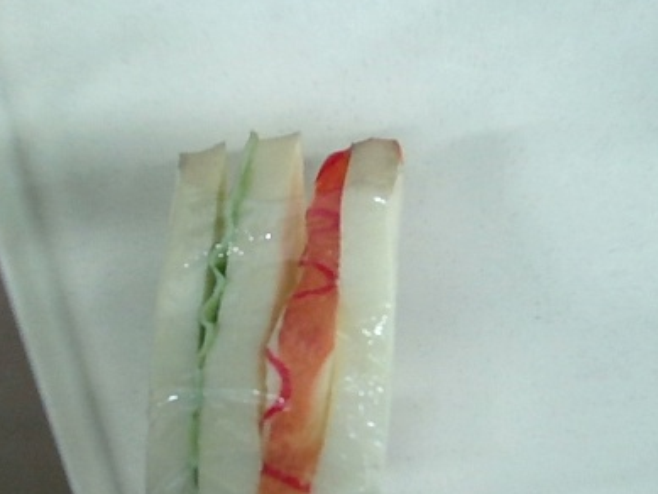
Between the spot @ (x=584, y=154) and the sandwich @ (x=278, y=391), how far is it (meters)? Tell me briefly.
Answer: ~0.131 m
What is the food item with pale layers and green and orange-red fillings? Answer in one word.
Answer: Sandwich
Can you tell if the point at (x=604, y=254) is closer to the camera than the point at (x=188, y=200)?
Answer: No.
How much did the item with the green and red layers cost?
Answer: The photo doesn't show a price, so I can't tell how much it cost.
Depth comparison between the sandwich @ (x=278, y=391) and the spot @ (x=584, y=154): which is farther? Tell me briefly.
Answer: That would be the spot @ (x=584, y=154).
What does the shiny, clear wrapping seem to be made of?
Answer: It seems to be made of thin, clear plastic film.
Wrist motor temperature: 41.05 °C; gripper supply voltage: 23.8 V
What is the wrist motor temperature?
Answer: The wrist motor temperature is 41.05 °C.
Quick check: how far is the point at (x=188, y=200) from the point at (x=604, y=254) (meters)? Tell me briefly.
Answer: I get 0.137 m.
